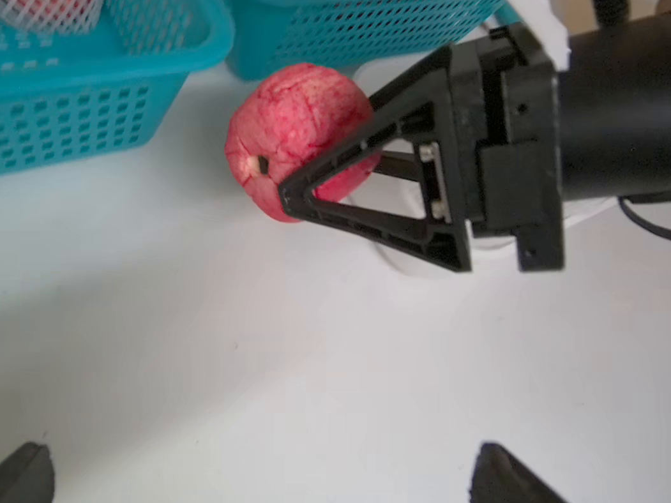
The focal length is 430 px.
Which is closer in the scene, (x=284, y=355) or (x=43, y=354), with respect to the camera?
(x=43, y=354)

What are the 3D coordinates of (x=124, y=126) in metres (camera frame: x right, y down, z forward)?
(-0.130, -0.072, 0.241)

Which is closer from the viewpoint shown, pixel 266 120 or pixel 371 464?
pixel 266 120

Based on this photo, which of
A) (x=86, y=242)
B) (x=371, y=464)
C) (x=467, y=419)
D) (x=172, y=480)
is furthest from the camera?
(x=467, y=419)

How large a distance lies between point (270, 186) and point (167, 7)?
14.1cm

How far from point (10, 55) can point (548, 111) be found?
332 millimetres

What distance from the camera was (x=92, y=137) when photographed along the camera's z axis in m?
0.24

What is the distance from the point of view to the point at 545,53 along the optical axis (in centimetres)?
15.9

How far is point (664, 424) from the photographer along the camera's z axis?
1.260 feet

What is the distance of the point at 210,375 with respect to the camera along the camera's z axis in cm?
24.5

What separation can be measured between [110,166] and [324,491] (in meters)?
0.23

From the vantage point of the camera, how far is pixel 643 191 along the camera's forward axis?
18.4 centimetres

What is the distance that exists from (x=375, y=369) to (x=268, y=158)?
15.6 centimetres

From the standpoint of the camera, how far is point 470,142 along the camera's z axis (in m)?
0.17

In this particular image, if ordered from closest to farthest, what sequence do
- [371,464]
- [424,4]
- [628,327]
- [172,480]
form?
[172,480], [371,464], [424,4], [628,327]

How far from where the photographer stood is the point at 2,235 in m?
0.22

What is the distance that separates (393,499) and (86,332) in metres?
0.20

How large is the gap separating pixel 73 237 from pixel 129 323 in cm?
6.2

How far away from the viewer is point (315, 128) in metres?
0.20

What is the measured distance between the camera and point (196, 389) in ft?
0.78

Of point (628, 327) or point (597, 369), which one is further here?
point (628, 327)

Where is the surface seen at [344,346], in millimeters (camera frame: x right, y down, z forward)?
(3, 57, 291)

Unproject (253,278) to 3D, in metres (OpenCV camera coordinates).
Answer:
(-0.056, 0.017, 0.281)
